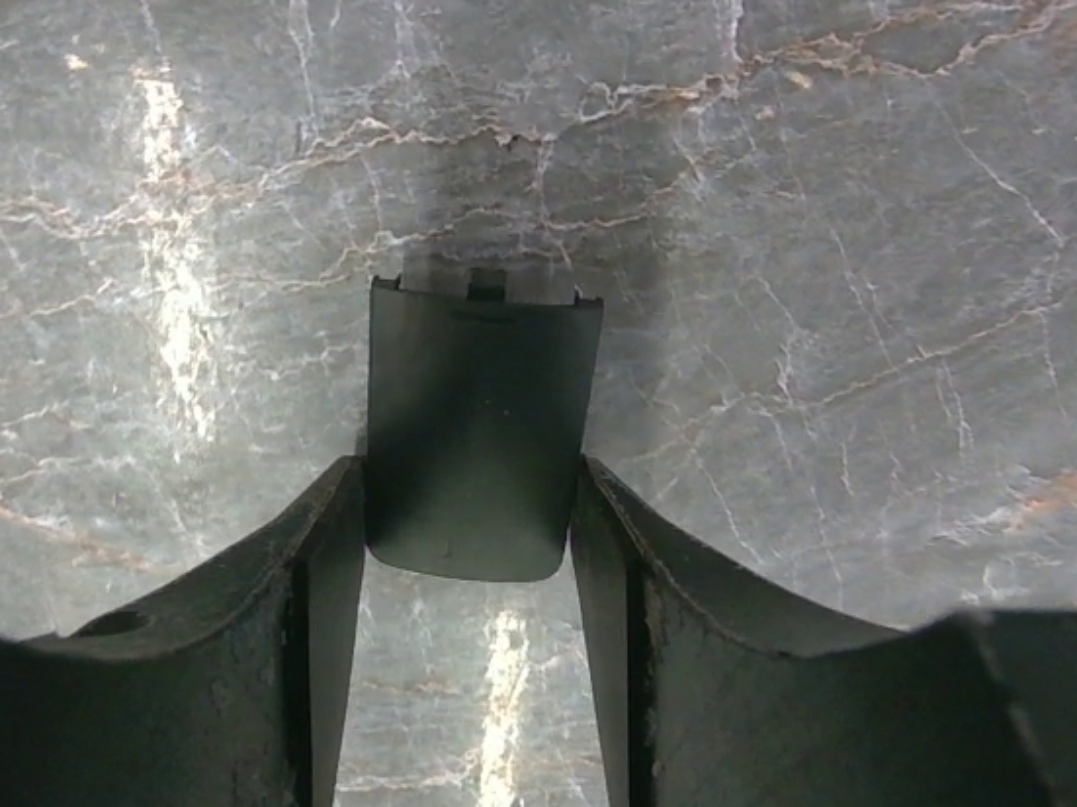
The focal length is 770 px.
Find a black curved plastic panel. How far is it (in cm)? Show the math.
Position in the image: (477, 417)
Edges: (459, 577), (489, 270)
Span in pixels = sqrt((489 - 459)^2 + (577 - 270)^2) = 308 px
Physical span ≈ 5.8 cm
Depth = focal length * physical span / span in pixels = 770 * 5.8 / 308 = 14.5 cm
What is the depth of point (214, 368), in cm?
14.6
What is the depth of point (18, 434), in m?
0.151
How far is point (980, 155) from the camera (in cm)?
13.3
